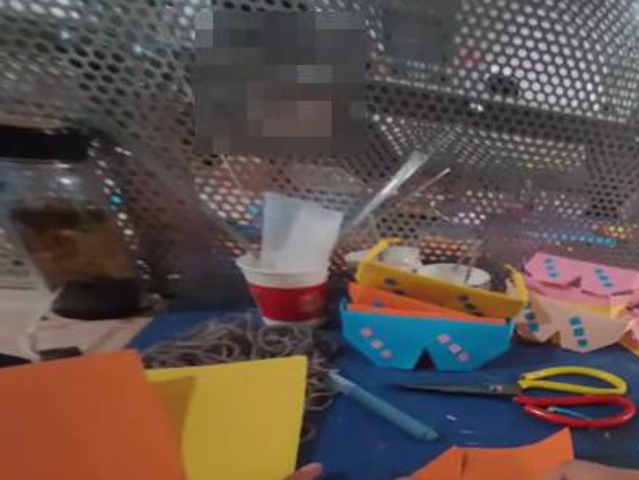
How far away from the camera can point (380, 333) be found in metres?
0.456

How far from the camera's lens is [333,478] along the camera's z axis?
31.1 centimetres

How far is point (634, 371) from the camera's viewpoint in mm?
413

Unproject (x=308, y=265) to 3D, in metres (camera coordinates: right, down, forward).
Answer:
(-0.011, 0.027, 0.511)

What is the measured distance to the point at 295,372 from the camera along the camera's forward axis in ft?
1.360

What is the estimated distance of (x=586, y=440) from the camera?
31.7 cm

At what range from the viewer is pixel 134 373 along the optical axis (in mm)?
397

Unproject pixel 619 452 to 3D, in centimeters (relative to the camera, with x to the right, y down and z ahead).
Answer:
(18.9, 18.7, 29.5)

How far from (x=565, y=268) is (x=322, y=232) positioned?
231 millimetres

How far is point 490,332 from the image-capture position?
1.431 ft

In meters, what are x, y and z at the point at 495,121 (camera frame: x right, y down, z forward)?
(0.676, -0.657, 2.295)

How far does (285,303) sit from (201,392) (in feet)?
0.455

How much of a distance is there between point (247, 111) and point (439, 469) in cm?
102.6

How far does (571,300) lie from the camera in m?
0.477

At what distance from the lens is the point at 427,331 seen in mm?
443
